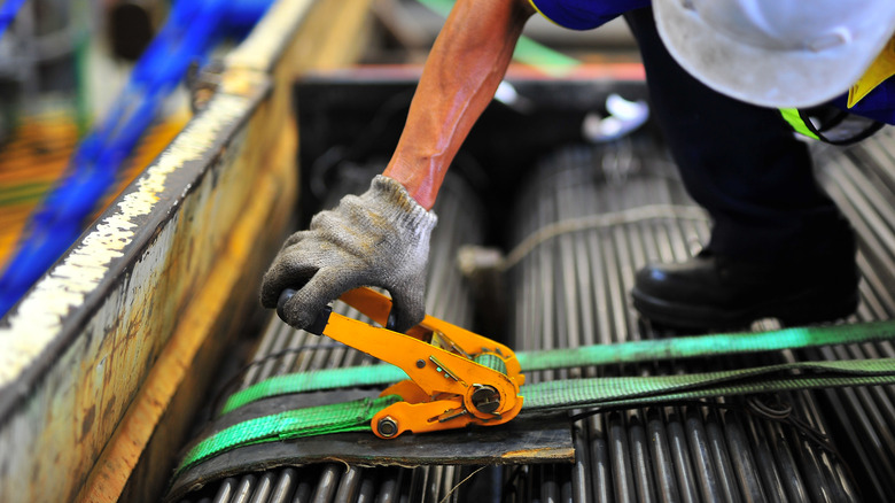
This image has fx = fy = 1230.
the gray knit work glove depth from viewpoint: 1.2 meters
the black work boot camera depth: 1.4 meters
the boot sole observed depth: 1.4 meters
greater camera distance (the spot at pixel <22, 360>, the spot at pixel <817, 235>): the spot at pixel <817, 235>
